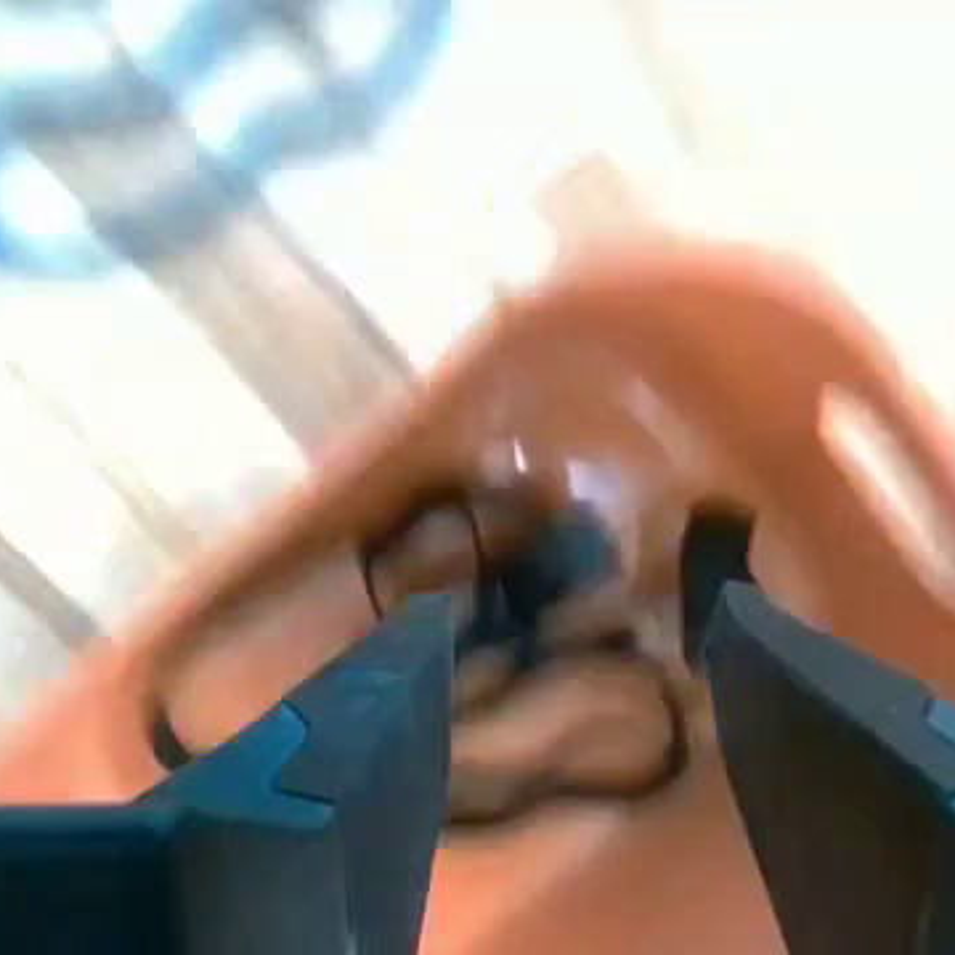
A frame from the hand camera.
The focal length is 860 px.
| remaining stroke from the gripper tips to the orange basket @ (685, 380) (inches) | 6 |
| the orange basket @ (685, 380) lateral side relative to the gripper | right |
